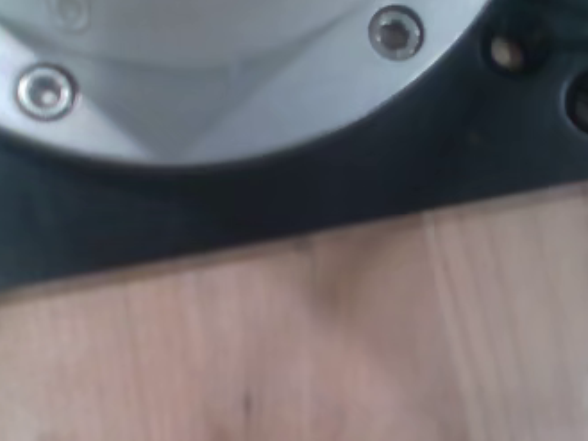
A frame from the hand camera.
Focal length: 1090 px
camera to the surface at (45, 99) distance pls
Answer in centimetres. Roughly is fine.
16 cm
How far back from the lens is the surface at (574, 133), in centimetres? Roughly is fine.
18 cm
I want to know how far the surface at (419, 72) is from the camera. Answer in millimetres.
165 mm
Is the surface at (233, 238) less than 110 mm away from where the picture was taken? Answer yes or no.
no
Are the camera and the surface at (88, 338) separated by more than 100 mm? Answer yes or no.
yes
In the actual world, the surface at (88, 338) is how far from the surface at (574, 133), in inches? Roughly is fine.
3 in
